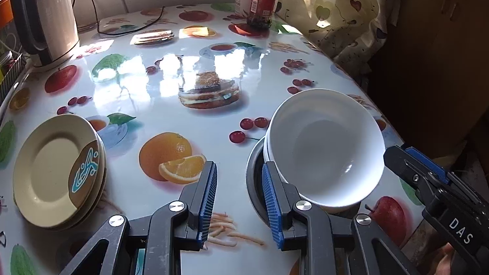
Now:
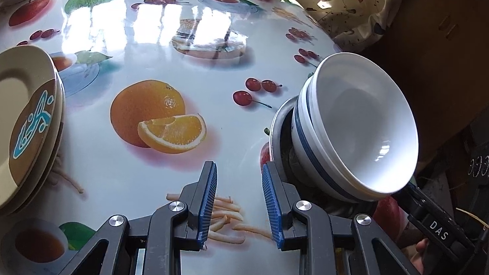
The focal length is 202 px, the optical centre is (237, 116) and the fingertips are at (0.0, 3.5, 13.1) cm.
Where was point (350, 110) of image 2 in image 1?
[320, 137]
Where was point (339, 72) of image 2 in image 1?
[307, 105]
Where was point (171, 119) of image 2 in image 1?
[182, 160]
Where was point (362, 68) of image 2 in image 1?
[330, 99]
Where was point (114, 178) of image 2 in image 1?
[144, 203]
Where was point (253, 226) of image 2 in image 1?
[244, 234]
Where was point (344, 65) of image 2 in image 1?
[311, 99]
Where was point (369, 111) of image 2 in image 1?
[340, 136]
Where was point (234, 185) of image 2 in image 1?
[229, 204]
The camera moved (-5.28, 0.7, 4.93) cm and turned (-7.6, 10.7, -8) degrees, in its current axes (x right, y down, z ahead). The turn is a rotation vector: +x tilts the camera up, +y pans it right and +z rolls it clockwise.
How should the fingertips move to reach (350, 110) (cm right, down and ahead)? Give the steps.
Same point in image 1: (320, 137)
Lens distortion: too large to triangulate
Depth ≈ 15.4 cm
Right of the camera ≈ 9.7 cm
Down from the camera ≈ -0.5 cm
Offset = (right, down, depth) - fingertips = (9.7, -0.5, 15.4) - (0.0, 3.5, 13.1) = (9.7, -4.0, 2.3) cm
Between the fingers? no
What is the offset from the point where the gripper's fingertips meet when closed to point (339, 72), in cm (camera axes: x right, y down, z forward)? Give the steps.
Same point in image 1: (307, 105)
Lens distortion: too large to triangulate
Depth ≈ 14.2 cm
Right of the camera ≈ 8.1 cm
Down from the camera ≈ -3.5 cm
Offset = (right, down, depth) - fingertips = (8.1, -3.5, 14.2) - (0.0, 3.5, 13.1) = (8.1, -7.0, 1.1) cm
Between the fingers? no
